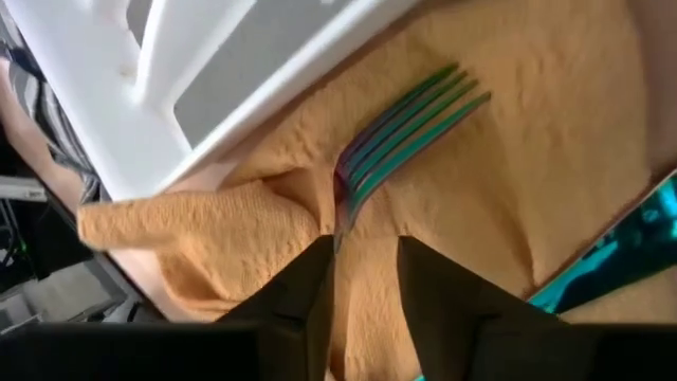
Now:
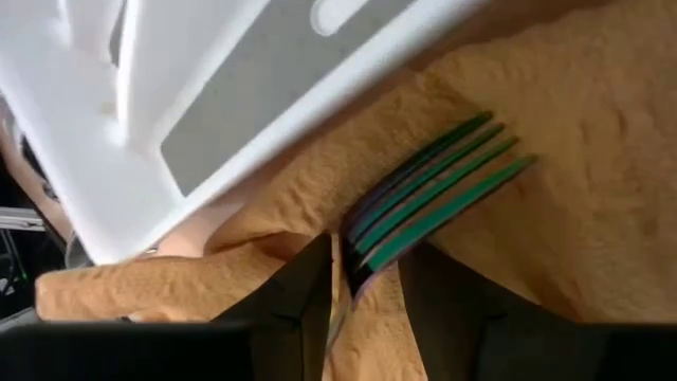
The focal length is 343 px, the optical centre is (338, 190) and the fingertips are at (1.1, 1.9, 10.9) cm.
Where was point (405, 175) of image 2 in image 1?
[392, 113]
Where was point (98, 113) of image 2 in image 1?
[117, 74]
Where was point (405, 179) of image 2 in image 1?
[393, 117]
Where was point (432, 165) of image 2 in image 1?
[412, 106]
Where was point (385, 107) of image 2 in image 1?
[375, 58]
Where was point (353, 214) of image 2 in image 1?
[348, 151]
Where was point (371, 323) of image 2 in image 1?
[362, 249]
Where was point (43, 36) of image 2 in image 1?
[68, 9]
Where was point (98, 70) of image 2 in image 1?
[117, 37]
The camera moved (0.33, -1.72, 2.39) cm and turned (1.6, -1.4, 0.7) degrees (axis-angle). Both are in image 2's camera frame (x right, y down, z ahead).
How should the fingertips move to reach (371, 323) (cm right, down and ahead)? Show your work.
Same point in image 1: (362, 249)
Lens distortion: small
Corrected for the turn = (362, 249) rotated by (-1.6, 1.4, -0.7) degrees = (371, 259)
Shift in y = 259 - 323 = -64 px
Pixels from centre = 259 - 190 = 69 px
Depth = (focal length * move down - pixels from centre * move ahead) / shift = (343 * (-1.72) - 69 * 2.39) / (-64) = (-589.96 - 164.91) / (-64) = -754.87 / (-64) = 11.8 cm
Right of the camera = (x - centre x) * depth / focal length = (371 - 338) * 11.8 / 343 = 1.1 cm
Down from the camera = (y - centre y) * depth / focal length = (323 - 190) * 11.8 / 343 = 4.6 cm
From the fingertips = (right, down, depth) - fingertips = (1.1, 4.6, 11.8) - (1.1, 1.9, 10.9) = (0.0, 2.7, 0.9) cm
Is that point where the fingertips would close? no
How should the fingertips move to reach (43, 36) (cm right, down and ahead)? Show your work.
Same point in image 1: (68, 9)
Lens distortion: small
Corrected for the turn = (68, 9) rotated by (-1.6, 1.4, -0.7) degrees = (83, 27)
Shift in x = 83 - 43 = 40 px
Pixels from centre = 83 - 338 = -255 px
Depth = (focal length * move right - pixels from centre * move ahead) / shift = (343 * 0.33 - (-255) * 2.39) / 40 = (113.19 - (-609.45)) / 40 = 722.64 / 40 = 18.1 cm
Right of the camera ~ -15.8 cm
Down from the camera ~ -8.2 cm
From the fingertips = (right, down, depth) - fingertips = (-15.8, -8.2, 18.1) - (1.1, 1.9, 10.9) = (-16.9, -10.1, 7.2) cm
Is that point where the fingertips would close? no
